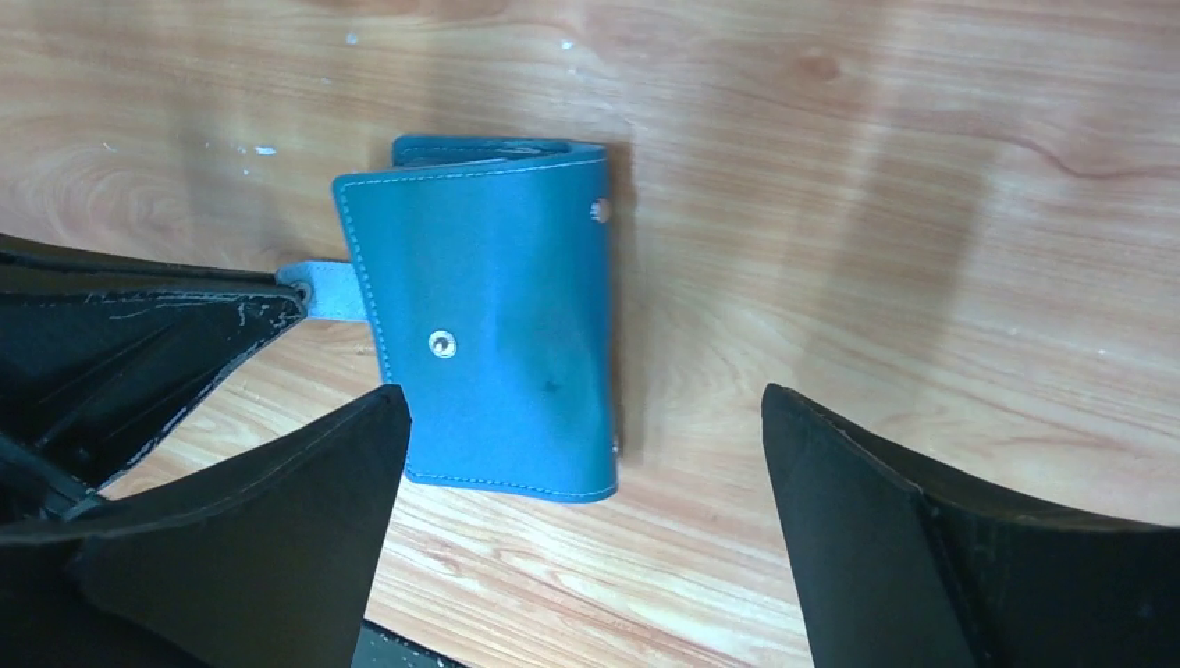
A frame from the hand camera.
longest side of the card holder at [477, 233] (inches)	4
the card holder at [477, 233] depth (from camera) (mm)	161
